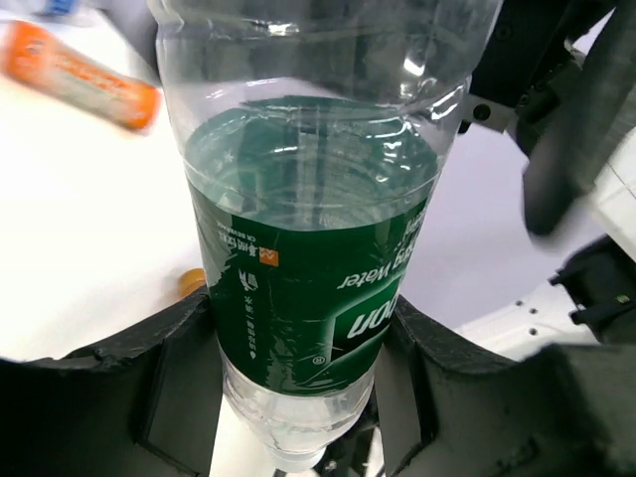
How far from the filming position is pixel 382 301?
99 millimetres

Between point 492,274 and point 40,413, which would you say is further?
point 492,274

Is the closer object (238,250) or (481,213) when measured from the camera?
(238,250)

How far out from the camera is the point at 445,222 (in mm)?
697

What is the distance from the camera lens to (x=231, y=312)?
10.3cm

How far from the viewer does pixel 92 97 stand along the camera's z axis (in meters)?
0.498

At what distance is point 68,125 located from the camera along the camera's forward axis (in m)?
0.486

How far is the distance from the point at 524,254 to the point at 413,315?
25.57 inches

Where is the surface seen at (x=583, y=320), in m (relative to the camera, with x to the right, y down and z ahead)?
(0.255, 0.075, 0.370)

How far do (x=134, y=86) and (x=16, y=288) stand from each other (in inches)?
12.22

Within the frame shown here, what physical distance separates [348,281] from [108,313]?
38.2 centimetres

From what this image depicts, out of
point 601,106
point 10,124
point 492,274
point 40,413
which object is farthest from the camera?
point 492,274

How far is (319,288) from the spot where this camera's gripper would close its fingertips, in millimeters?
62

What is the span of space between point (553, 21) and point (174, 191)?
1.713 feet

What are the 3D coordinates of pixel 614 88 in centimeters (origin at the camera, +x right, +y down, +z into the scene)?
(5.8, -3.0, 7.6)

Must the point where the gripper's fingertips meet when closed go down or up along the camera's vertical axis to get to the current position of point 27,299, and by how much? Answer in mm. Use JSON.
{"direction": "down", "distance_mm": 35}

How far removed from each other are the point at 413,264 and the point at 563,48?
62.9 cm

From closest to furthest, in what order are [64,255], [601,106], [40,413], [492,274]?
[40,413] → [601,106] → [64,255] → [492,274]

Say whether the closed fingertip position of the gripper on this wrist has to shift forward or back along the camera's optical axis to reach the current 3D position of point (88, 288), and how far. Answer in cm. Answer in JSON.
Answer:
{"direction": "forward", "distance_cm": 24.4}

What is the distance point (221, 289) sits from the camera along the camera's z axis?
10.2cm

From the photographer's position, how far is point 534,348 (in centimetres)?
39.2

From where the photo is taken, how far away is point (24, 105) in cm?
45.6

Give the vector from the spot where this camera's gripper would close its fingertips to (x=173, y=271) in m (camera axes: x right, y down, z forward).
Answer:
(-0.174, 0.020, 0.335)

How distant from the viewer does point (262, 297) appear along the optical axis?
93 millimetres

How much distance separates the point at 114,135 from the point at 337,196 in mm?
558

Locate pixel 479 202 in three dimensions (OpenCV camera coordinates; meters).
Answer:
(0.276, -0.068, 0.665)
